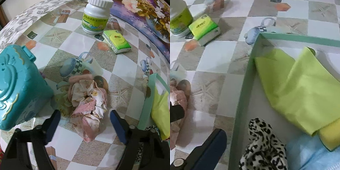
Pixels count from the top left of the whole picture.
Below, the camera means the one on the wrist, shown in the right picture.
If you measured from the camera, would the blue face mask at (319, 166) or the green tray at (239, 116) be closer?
blue face mask

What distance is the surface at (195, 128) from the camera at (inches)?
8.4

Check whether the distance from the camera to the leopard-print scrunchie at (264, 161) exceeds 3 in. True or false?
True

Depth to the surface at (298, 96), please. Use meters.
0.180

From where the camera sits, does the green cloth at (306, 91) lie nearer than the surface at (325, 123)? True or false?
False

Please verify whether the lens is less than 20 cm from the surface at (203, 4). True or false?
False

